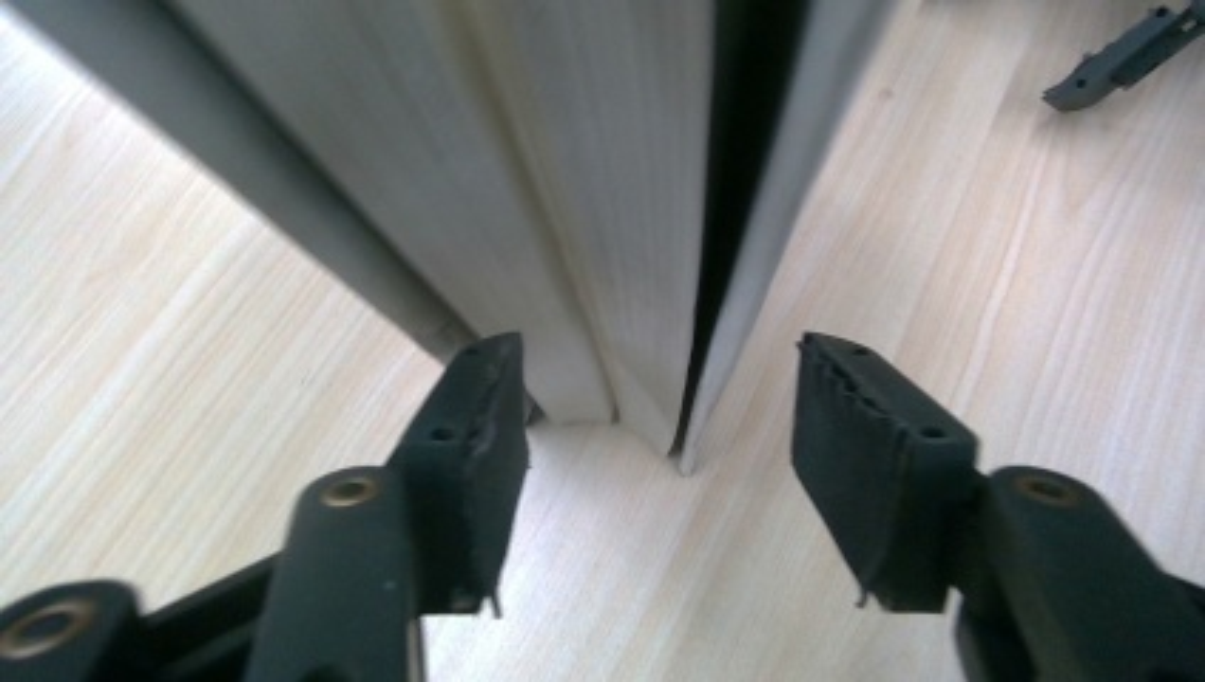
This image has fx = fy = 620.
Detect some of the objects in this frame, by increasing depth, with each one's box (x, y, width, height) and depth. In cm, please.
- black plastic part: [0, 583, 153, 99], 6.2 cm
- black plastic part: [980, 466, 225, 216], 6.2 cm
- black plastic part: [247, 466, 176, 216], 6.3 cm
- black plastic part: [793, 332, 185, 279], 9.0 cm
- black plastic part: [1043, 0, 162, 111], 20.6 cm

